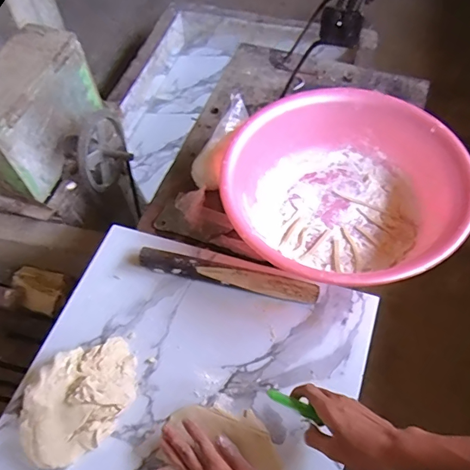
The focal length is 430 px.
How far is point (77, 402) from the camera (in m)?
0.591
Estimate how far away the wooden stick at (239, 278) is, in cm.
72.1
